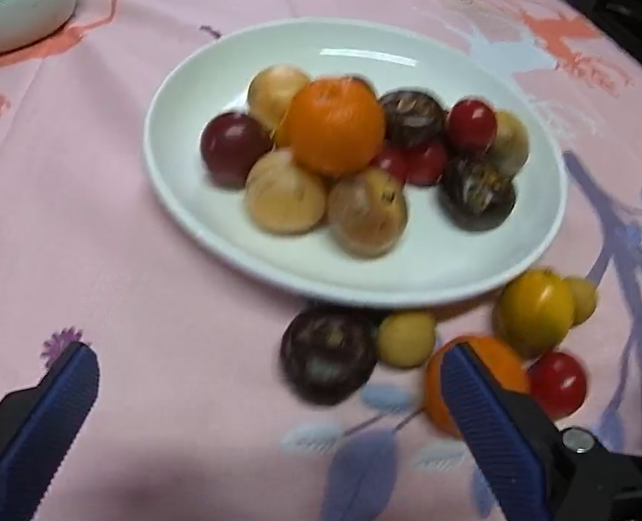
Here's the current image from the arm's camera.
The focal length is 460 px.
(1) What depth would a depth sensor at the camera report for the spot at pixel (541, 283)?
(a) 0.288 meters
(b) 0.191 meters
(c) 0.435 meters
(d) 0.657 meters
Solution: b
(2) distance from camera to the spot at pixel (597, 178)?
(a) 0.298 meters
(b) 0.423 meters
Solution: a
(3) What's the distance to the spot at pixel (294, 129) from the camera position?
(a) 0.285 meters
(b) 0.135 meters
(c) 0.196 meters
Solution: c
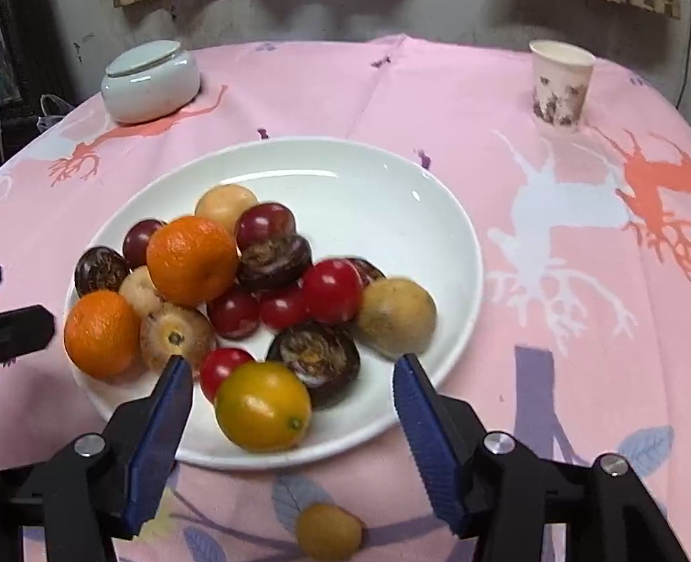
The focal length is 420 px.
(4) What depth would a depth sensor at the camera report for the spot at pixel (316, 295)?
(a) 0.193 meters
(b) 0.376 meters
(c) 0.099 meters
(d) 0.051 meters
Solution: a
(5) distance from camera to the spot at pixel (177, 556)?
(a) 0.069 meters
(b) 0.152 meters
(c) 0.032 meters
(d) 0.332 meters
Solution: b
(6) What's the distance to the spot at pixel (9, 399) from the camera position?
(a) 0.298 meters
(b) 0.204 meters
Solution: b
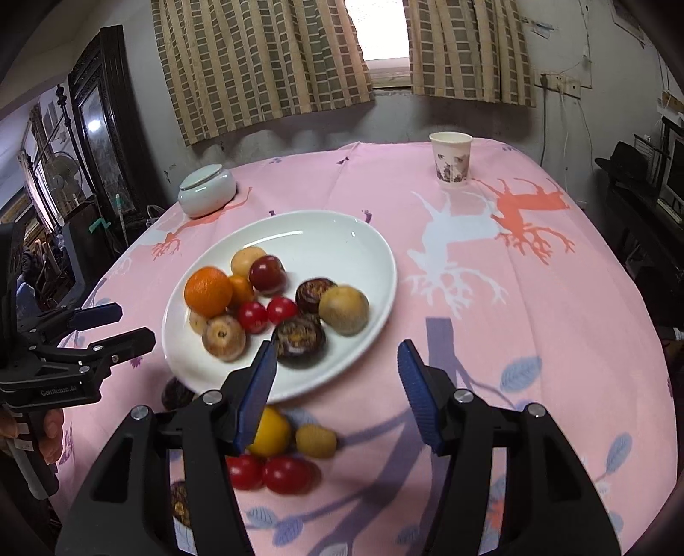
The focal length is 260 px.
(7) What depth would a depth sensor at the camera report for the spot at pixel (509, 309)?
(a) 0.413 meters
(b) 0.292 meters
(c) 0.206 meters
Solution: c
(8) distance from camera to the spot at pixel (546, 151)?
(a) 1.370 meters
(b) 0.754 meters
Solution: b
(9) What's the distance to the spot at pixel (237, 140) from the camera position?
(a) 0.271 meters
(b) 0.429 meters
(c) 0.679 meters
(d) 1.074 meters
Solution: d
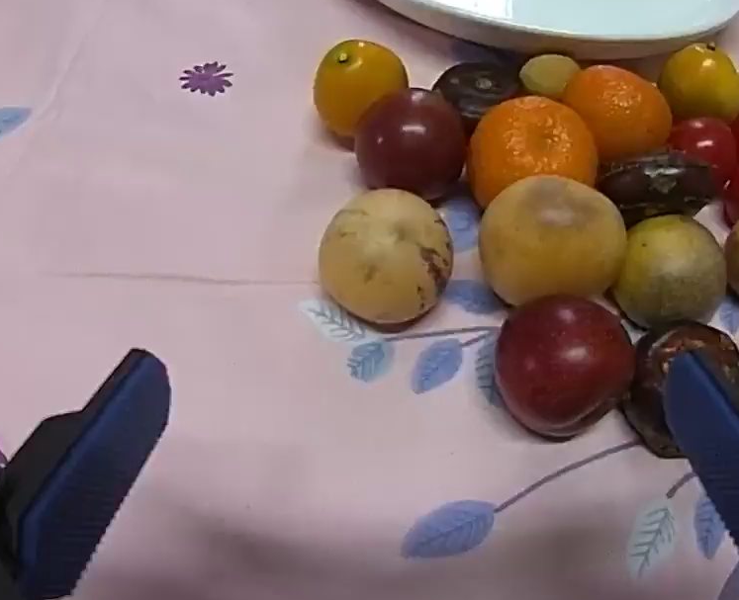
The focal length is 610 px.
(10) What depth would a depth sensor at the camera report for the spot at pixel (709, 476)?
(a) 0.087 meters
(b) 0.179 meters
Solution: a
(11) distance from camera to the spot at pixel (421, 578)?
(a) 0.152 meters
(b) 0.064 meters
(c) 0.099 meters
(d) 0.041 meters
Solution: a
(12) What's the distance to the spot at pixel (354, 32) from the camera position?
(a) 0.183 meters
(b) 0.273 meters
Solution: b
